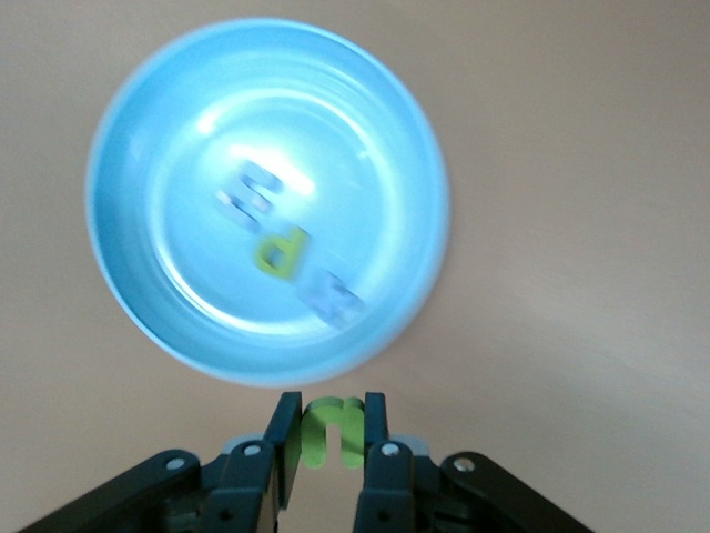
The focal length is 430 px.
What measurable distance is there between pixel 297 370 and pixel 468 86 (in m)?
0.19

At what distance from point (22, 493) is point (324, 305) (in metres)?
0.24

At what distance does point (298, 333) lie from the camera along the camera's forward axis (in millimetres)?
256

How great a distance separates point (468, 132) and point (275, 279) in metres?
0.14

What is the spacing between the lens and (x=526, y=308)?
260 millimetres

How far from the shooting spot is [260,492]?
0.09 m

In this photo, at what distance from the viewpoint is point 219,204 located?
0.25 metres

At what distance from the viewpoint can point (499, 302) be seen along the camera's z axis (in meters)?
0.26

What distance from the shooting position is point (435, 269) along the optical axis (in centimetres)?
25.8

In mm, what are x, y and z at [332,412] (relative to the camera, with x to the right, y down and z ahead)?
(-9, 48, 147)

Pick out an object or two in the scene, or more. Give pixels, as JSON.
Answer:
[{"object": "small green letter", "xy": [331, 426]}]

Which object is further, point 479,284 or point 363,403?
point 479,284

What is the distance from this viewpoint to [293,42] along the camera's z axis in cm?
23.4

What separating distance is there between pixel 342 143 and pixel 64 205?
0.578 feet

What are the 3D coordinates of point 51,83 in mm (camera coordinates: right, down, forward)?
(-186, -113, 258)

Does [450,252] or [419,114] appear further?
[450,252]

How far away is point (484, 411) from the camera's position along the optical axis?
267 mm

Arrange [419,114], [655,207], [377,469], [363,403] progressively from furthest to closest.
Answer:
[655,207]
[419,114]
[363,403]
[377,469]
